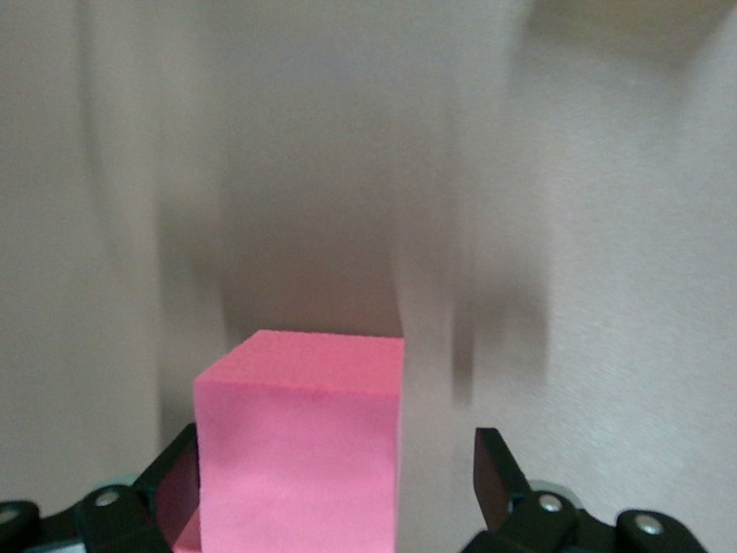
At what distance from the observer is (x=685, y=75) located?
141 millimetres

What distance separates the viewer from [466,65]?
15.8cm

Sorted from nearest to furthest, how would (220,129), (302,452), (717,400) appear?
(302,452) < (717,400) < (220,129)

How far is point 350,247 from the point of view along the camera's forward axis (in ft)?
0.585

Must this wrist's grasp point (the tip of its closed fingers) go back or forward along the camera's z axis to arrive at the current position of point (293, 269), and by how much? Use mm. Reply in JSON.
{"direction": "forward", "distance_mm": 22}

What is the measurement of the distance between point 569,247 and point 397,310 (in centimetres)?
6.7

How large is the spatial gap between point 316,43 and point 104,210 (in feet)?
0.407

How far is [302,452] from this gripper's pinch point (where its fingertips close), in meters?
0.037

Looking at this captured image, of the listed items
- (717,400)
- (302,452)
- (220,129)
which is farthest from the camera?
(220,129)

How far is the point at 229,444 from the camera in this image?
13.4 cm

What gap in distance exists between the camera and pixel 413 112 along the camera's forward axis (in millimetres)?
165

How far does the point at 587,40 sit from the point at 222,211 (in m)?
0.151

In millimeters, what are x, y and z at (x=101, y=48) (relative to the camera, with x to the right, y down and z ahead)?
(-119, -102, 195)

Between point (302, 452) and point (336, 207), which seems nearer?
point (302, 452)

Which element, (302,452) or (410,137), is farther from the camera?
(410,137)

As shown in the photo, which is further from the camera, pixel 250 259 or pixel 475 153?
pixel 250 259

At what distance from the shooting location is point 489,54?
0.155 meters

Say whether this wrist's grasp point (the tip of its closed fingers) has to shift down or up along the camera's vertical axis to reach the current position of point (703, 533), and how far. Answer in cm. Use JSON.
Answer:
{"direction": "down", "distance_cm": 2.8}

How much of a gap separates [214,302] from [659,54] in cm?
19.0

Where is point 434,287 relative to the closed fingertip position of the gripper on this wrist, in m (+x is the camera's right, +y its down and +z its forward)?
(0.034, -0.060, 0.008)

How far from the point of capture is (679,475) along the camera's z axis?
0.158 m

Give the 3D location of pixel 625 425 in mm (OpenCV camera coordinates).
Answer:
(92, 52, 161)

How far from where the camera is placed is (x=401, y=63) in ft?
0.537

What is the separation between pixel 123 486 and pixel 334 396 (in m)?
0.057

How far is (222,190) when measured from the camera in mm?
189

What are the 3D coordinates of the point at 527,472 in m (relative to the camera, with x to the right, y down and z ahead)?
(0.061, 0.074, 0.173)

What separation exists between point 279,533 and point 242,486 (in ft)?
0.061
